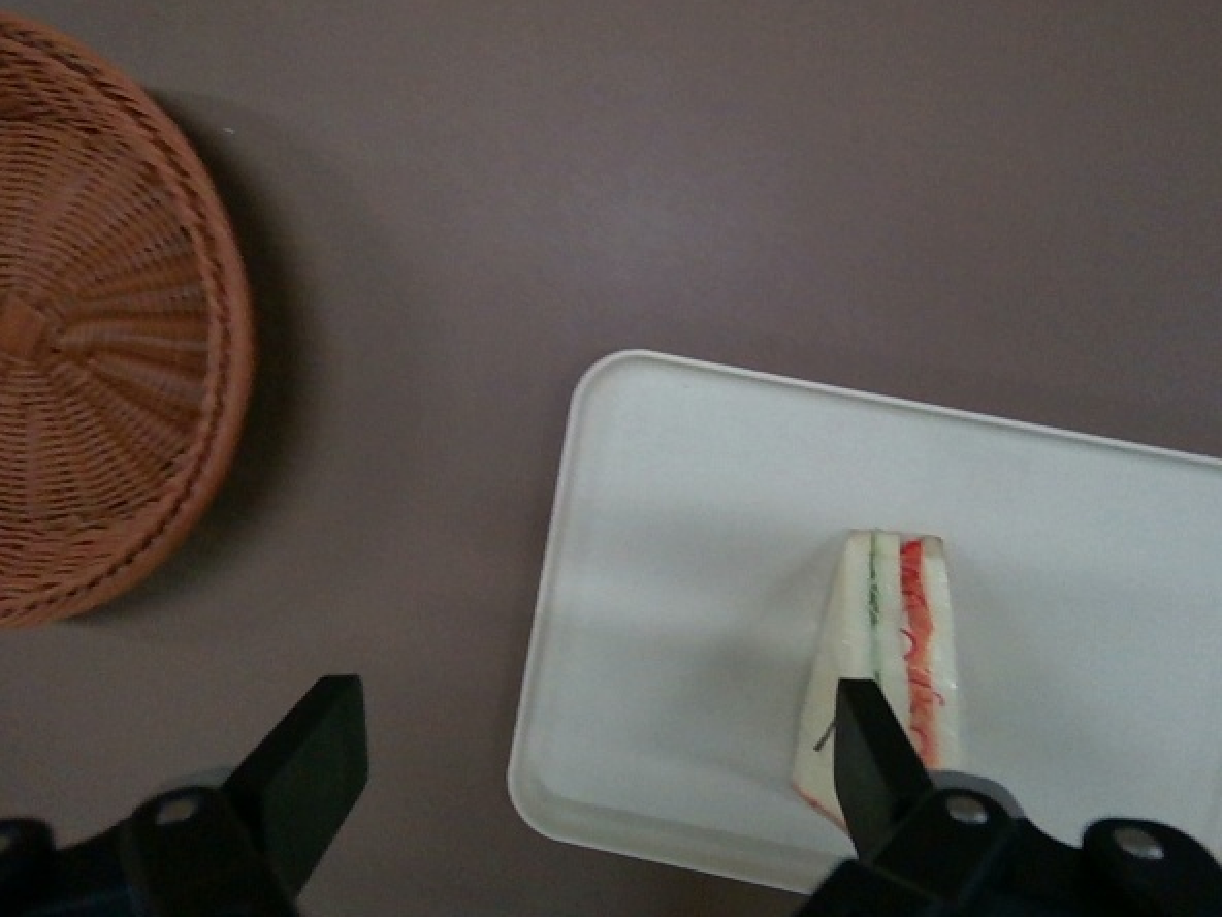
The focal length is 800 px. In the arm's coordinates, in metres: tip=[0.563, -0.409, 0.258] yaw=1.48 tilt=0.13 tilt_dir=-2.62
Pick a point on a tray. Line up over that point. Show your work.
Tray: at (682, 546)
Going straight down, the gripper lands at: (677, 504)
Gap right in the picture ~ 0.003 m
Gap up in the picture ~ -0.022 m
Picture right, in the arm's axes = (cos(yaw), sin(yaw)) = (cos(1.48), sin(1.48)) = (0.091, 0.996)
Picture up, in the arm's axes = (-sin(yaw), cos(yaw)) = (-0.996, 0.091)
Move = gap right * picture right + gap up * picture up = 0.003 * (0.091, 0.996) + (-0.022) * (-0.996, 0.091) = (0.022, 0.001) m
New position = tip + move = (0.563, -0.409) + (0.022, 0.001) = (0.585, -0.408) m
Length of the move = sqrt(0.022**2 + 0.001**2) = 0.022 m
Already lined up (within 0.02 m)? 0.022 >= 0.02, so no
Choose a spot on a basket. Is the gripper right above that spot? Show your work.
Basket: at (106, 317)
Going straight down, the gripper lands at: (677, 504)
Gap right in the picture ~ -0.295 m
Gap up in the picture ~ 0.100 m
Picture right, in the arm's axes = (cos(yaw), sin(yaw)) = (cos(1.48), sin(1.48)) = (0.091, 0.996)
Picture up, in the arm's axes = (-sin(yaw), cos(yaw)) = (-0.996, 0.091)
Move = gap right * picture right + gap up * picture up = -0.295 * (0.091, 0.996) + 0.100 * (-0.996, 0.091) = (-0.126, -0.285) m
New position = tip + move = (0.563, -0.409) + (-0.126, -0.285) = (0.437, -0.694) m
Length of the move = sqrt((-0.126)**2 + (-0.285)**2) = 0.312 m
Lined up (within 0.02 m)? 0.312 >= 0.02, so no
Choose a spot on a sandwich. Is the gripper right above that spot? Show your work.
Sandwich: at (892, 641)
Going straight down, the gripper lands at: (677, 504)
Gap right in the picture ~ 0.105 m
Gap up in the picture ~ -0.062 m
Picture right, in the arm's axes = (cos(yaw), sin(yaw)) = (cos(1.48), sin(1.48)) = (0.091, 0.996)
Picture up, in the arm's axes = (-sin(yaw), cos(yaw)) = (-0.996, 0.091)
Move = gap right * picture right + gap up * picture up = 0.105 * (0.091, 0.996) + (-0.062) * (-0.996, 0.091) = (0.071, 0.099) m
New position = tip + move = (0.563, -0.409) + (0.071, 0.099) = (0.634, -0.310) m
Length of the move = sqrt(0.071**2 + 0.099**2) = 0.122 m
Lined up (within 0.02 m)? 0.122 >= 0.02, so no
